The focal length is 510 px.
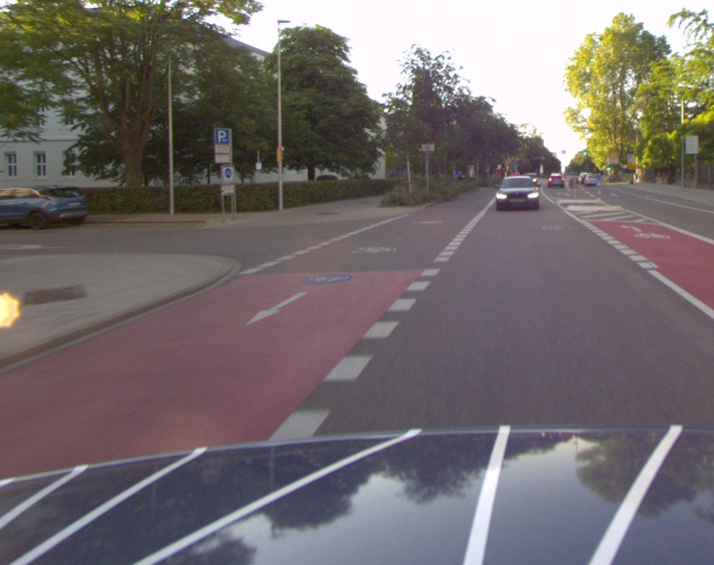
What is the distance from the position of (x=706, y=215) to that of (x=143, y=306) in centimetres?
1853

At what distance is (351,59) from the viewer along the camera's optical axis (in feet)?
133

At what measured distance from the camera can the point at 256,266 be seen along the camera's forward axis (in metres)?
11.0

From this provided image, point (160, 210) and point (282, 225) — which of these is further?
point (160, 210)

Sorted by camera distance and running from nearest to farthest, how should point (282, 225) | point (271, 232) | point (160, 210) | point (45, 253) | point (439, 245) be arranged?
1. point (439, 245)
2. point (45, 253)
3. point (271, 232)
4. point (282, 225)
5. point (160, 210)

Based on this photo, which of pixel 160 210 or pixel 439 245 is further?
pixel 160 210

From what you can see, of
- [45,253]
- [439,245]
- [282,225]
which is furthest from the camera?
[282,225]

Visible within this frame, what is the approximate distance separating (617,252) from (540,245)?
2.06 meters

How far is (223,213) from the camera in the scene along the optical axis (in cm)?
2437

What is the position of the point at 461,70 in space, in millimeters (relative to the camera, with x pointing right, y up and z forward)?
(7183, 14954, 34076)

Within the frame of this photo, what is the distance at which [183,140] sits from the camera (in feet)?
102

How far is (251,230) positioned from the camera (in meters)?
19.5

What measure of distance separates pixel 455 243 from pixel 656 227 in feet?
21.7

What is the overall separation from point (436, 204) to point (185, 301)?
71.1 feet

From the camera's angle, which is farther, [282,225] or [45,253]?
[282,225]

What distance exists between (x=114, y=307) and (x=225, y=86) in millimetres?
21922

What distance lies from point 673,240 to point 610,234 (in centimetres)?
172

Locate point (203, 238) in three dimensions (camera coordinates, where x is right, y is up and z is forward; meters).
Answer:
(-4.40, 1.48, 17.55)

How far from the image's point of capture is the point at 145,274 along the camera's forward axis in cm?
1104

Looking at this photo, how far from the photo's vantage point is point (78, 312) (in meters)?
8.26

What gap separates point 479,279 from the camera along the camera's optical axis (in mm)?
7946

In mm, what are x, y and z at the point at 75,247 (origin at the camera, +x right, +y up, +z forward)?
(-7419, 1220, 17018)

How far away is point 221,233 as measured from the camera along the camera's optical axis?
781 inches
